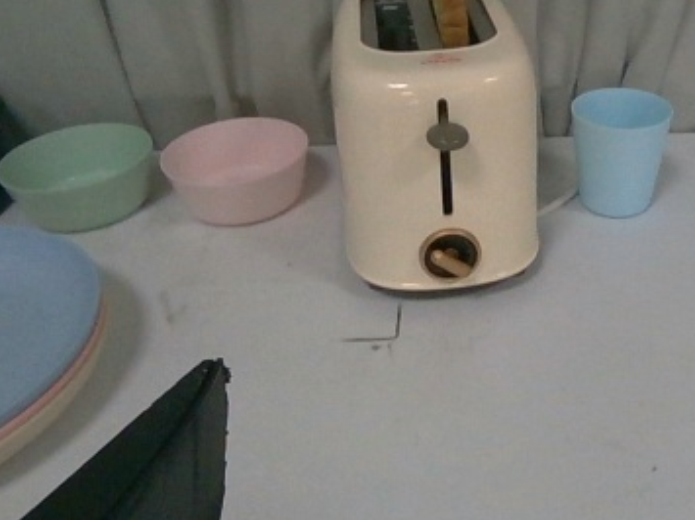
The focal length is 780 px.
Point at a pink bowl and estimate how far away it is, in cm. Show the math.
Pixel: (212, 155)
Endpoints: (163, 171), (304, 171)
Apparent size = 304 - 163 = 141 px
Real size ≈ 11.4 cm
Distance from the camera = focal length · real size / apparent size = 780 · 11.4 / 141 = 63.1 cm
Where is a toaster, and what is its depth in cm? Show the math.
Pixel: (435, 122)
Endpoints: (337, 139), (535, 131)
Apparent size = √((535 - 337)² + (139 - 131)²) = 198 px
Real size ≈ 12.3 cm
Distance from the camera = focal length · real size / apparent size = 780 · 12.3 / 198 = 48.5 cm
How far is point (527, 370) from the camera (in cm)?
47.0
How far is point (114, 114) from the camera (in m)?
0.703
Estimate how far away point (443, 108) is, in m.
0.454
